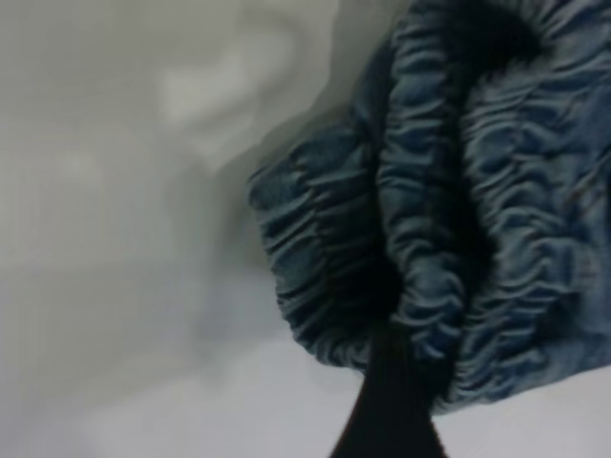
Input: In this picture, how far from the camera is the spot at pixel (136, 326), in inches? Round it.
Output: ~7 in
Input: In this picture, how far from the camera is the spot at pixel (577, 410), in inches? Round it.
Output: ~10 in
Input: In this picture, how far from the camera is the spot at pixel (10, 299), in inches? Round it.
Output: ~7 in
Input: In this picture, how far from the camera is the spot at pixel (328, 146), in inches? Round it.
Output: ~7 in
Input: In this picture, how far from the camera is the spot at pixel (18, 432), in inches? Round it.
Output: ~7 in
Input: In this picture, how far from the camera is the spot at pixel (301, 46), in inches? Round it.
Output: ~8 in
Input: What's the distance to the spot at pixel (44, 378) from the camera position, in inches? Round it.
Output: ~7 in
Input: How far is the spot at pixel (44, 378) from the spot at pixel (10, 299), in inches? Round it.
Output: ~1 in
